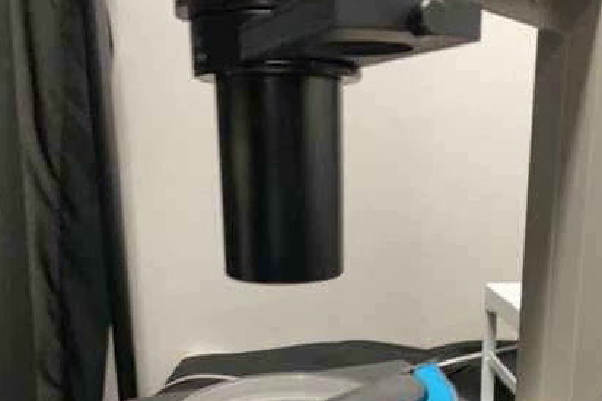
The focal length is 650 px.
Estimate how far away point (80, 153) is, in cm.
86.3
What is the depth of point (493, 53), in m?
0.951
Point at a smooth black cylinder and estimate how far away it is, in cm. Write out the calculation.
Location: (279, 114)
Endpoints: (278, 69), (281, 282)
Apparent size = sqrt((281 - 278)^2 + (282 - 69)^2) = 213 px
Real size: about 6.6 cm
Distance from the camera = focal length * real size / apparent size = 650 * 6.6 / 213 = 20.1 cm
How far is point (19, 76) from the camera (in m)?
0.830
